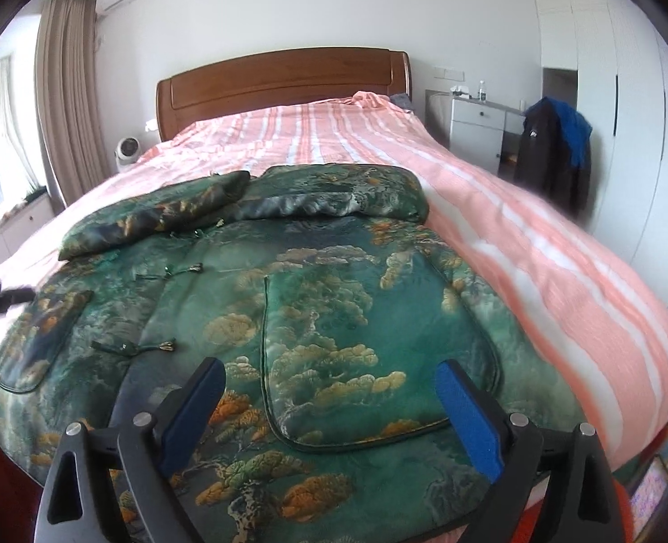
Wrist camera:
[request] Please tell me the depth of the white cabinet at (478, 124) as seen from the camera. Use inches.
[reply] approx. 57.6 in
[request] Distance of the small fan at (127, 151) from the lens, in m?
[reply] approx. 1.485 m
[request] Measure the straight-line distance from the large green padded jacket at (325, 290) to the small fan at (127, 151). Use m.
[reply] approx. 2.198 m
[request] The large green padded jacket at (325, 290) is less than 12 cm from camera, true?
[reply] no
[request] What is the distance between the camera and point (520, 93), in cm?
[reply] approx. 166.8 cm
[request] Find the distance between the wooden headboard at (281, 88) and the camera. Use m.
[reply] approx. 1.555 m
